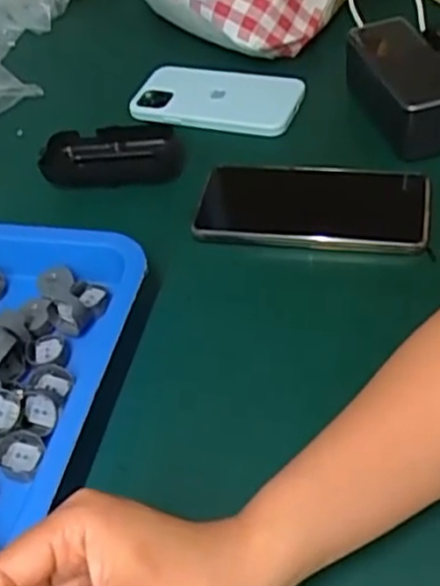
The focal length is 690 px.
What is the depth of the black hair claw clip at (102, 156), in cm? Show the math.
Edge pixels: (38, 162), (183, 151)
True size across the line of sight ~ 12.1 cm
Size in the image = sqrt((183 - 38)**2 + (162 - 151)**2) = 145 px
Depth = focal length * true size / size in the image = 690 * 12.1 / 145 = 57.6 cm
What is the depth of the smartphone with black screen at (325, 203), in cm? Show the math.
Edge pixels: (200, 200), (429, 215)
True size across the line of sight ~ 16.9 cm
Size in the image = sqrt((429 - 200)**2 + (215 - 200)**2) = 229 px
Depth = focal length * true size / size in the image = 690 * 16.9 / 229 = 50.9 cm
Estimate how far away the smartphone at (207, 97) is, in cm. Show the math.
Edge pixels: (135, 93), (298, 109)
True size across the line of sight ~ 14.5 cm
Size in the image = sqrt((298 - 135)**2 + (109 - 93)**2) = 164 px
Depth = focal length * true size / size in the image = 690 * 14.5 / 164 = 61.0 cm
